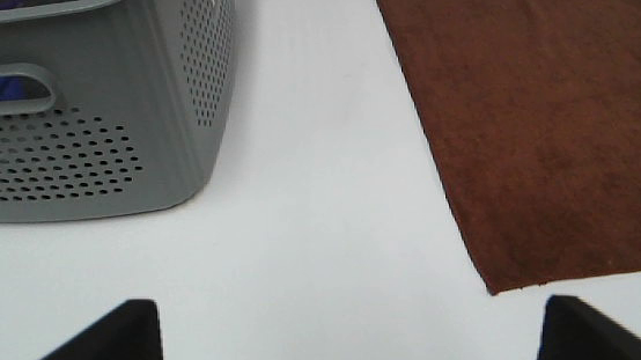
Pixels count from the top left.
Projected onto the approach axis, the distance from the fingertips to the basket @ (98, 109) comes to 0.26 m.
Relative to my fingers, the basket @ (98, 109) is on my left.
